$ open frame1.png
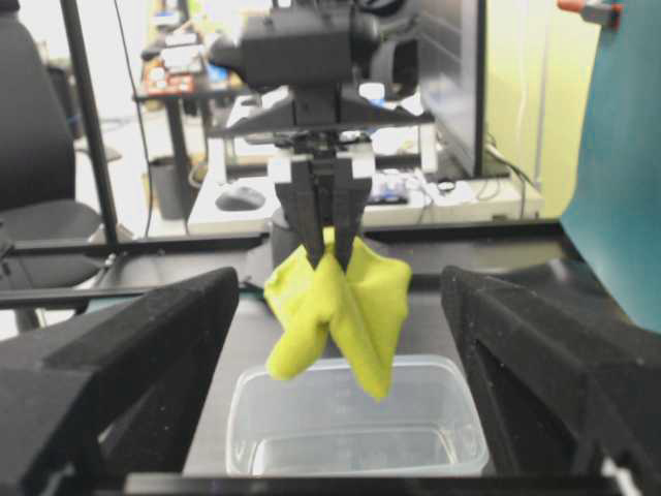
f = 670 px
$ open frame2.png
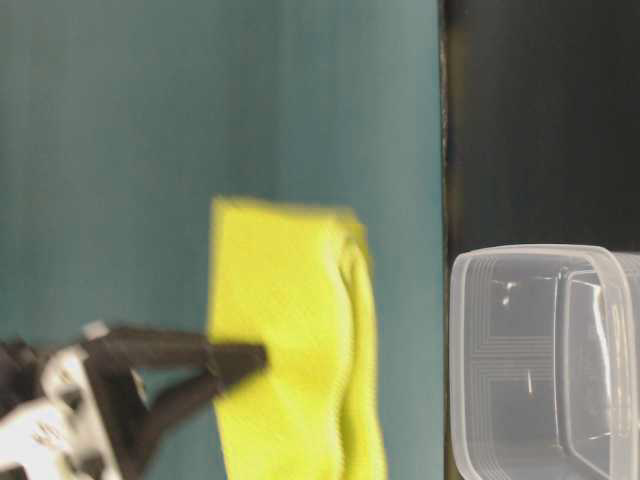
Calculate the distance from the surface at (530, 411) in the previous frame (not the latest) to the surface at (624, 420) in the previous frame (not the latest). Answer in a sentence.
The 3D distance between the surface at (530, 411) in the previous frame (not the latest) and the surface at (624, 420) in the previous frame (not the latest) comes to 4.0 centimetres.
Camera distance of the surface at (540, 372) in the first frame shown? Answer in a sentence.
The surface at (540, 372) in the first frame shown lies at roughly 10.8 centimetres from the camera.
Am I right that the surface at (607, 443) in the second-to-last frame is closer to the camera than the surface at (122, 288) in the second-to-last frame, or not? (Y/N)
Y
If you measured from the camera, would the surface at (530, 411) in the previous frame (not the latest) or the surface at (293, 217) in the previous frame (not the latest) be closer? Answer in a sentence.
The nearer to the camera, of the surface at (530, 411) in the previous frame (not the latest) and the surface at (293, 217) in the previous frame (not the latest), is the surface at (530, 411) in the previous frame (not the latest).
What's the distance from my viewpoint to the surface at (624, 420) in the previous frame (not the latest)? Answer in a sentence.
The range from the camera to the surface at (624, 420) in the previous frame (not the latest) is 8.2 centimetres.
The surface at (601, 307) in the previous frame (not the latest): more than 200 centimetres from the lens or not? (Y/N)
N
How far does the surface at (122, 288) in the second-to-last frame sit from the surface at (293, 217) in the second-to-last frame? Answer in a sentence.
A string stretched from the surface at (293, 217) in the second-to-last frame to the surface at (122, 288) in the second-to-last frame would measure 51.6 centimetres.
